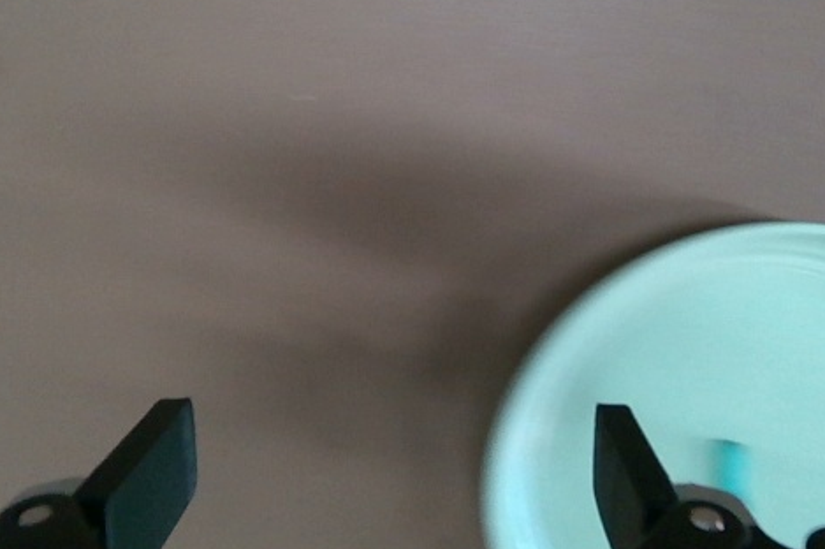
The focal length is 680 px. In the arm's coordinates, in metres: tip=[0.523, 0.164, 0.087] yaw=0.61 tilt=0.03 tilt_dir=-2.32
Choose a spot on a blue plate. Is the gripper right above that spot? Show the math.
Blue plate: at (811, 368)
Where the gripper would land: (421, 303)
Error right in the image ≈ 0.145 m
Error up in the image ≈ -0.025 m
Image right, in the arm's axes = (cos(yaw), sin(yaw)) = (cos(0.61), sin(0.61)) = (0.820, 0.573)
Image up, in the arm's axes = (-sin(yaw), cos(yaw)) = (-0.573, 0.820)
Move = error right × image right + error up × image up = 0.145 × (0.820, 0.573) + (-0.025) × (-0.573, 0.820) = (0.133, 0.063) m
New position = tip + move = (0.523, 0.164) + (0.133, 0.063) = (0.656, 0.227) m
Distance to move = √(0.133² + 0.063²) = 0.147 m
Lined up (within 0.02 m)? 0.147 ≥ 0.02, so no
